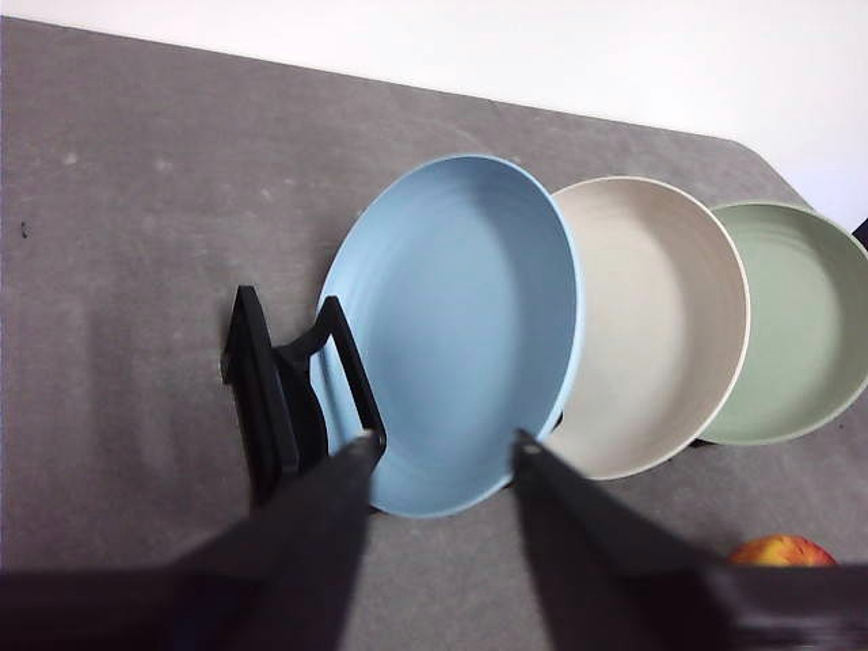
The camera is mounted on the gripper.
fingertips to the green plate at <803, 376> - 43.4cm
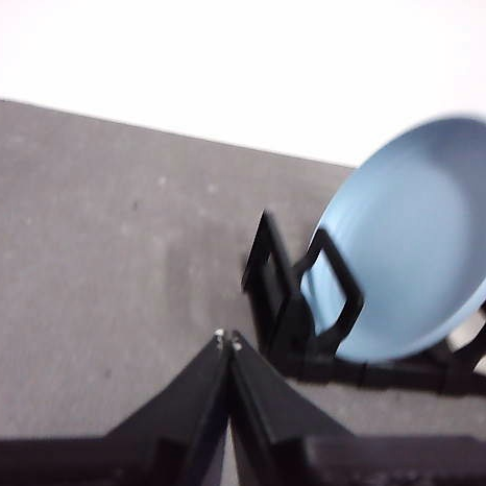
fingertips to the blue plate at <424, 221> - 30.0cm
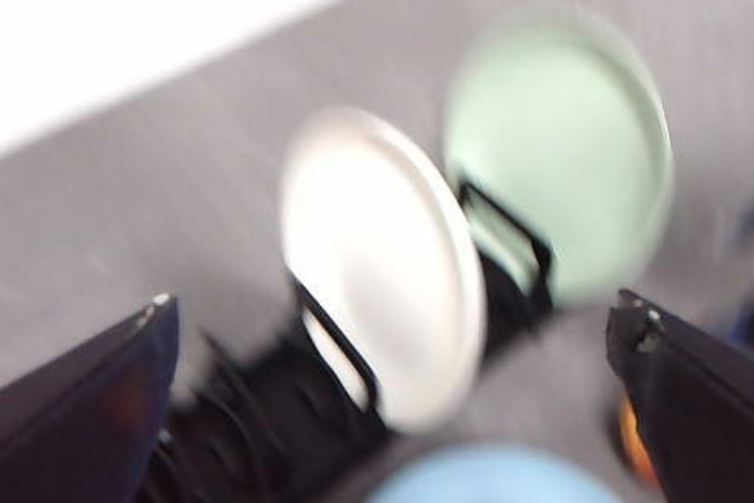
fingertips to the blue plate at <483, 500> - 40.3cm
